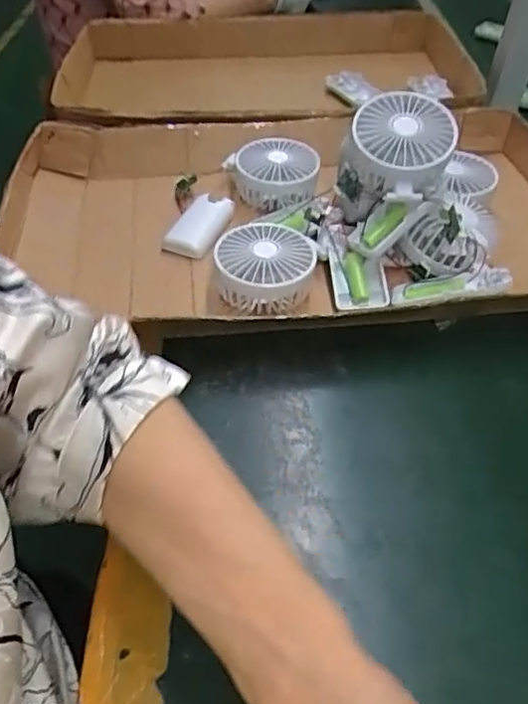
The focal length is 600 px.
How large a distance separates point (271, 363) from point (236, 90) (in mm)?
642

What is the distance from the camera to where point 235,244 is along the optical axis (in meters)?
0.526

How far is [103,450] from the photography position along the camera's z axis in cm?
30.5

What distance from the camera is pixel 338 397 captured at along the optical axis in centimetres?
47.6

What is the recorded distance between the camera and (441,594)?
364mm

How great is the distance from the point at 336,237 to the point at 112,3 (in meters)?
0.635

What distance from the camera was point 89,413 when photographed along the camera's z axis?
1.021ft

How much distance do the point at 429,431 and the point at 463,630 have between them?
0.143 meters

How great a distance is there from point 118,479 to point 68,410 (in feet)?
0.149

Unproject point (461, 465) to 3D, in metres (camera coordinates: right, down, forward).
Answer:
(0.139, 0.080, 0.433)

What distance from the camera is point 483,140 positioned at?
724mm

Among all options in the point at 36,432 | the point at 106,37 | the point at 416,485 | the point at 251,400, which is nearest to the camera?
the point at 36,432

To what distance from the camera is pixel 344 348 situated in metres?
0.516

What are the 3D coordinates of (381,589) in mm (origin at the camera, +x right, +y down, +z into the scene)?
(69, 140, 361)

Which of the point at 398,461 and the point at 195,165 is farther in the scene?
the point at 195,165

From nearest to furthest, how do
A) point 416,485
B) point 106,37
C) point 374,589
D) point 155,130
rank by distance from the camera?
point 374,589 → point 416,485 → point 155,130 → point 106,37

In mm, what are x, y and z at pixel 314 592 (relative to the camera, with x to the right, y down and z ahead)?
(21, 99, 252)

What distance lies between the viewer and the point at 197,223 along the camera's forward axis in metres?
0.649

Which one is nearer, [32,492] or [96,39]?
[32,492]

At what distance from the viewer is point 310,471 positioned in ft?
1.378

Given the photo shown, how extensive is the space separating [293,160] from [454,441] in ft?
1.122

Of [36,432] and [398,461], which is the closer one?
[36,432]

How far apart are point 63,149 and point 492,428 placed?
52.3cm
